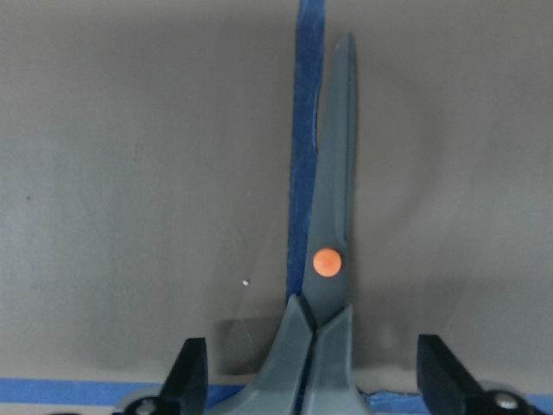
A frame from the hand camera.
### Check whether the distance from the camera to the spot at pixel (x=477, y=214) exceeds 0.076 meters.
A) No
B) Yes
B

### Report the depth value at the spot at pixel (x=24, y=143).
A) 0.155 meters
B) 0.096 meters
A

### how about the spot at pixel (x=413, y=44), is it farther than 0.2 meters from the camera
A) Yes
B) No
B

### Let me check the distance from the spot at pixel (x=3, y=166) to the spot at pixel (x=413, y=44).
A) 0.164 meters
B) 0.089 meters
A

